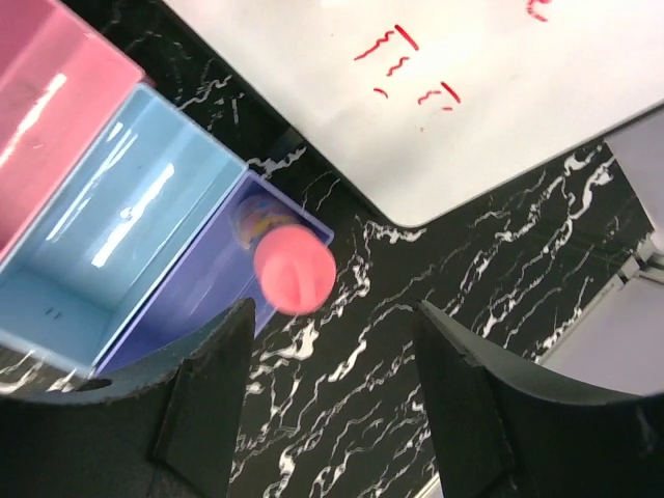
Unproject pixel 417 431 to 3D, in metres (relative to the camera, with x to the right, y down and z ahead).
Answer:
(0.093, 0.202, 0.460)

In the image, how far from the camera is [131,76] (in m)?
0.272

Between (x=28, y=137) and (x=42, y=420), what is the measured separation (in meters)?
0.296

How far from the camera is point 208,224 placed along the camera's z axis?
0.818 ft

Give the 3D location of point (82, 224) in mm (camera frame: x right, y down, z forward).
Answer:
(-184, -21, 292)

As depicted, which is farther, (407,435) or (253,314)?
(407,435)

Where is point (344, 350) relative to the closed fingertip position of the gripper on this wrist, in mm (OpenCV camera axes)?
(10, 75, 248)

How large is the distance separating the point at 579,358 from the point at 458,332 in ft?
1.728

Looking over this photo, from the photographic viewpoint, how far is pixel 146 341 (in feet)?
1.061

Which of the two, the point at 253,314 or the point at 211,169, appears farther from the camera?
the point at 211,169

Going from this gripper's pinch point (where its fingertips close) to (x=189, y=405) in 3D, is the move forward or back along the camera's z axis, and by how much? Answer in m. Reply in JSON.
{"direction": "back", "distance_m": 0.066}

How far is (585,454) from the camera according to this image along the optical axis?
0.169ft

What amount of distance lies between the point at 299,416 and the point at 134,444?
1.207ft

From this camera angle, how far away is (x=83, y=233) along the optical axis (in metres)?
0.293

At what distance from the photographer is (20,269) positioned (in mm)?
278

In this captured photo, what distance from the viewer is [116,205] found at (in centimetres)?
29.4

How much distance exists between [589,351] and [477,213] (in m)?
0.288

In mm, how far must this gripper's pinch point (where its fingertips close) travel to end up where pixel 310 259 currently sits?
65

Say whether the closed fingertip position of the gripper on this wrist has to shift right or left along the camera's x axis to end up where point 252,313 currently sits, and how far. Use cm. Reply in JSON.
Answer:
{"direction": "left", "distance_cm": 2.8}

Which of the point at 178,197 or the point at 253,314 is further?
the point at 178,197

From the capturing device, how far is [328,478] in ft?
1.448

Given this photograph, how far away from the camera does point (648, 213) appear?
46.5cm

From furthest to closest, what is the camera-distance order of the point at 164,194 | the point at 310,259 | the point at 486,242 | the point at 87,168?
1. the point at 486,242
2. the point at 164,194
3. the point at 87,168
4. the point at 310,259

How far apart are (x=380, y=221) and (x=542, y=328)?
253 millimetres

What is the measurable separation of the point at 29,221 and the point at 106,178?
0.248 feet

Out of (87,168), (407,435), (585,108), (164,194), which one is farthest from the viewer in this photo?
(407,435)

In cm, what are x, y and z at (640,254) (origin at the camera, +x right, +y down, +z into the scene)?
(38.5, 0.2, 50.8)
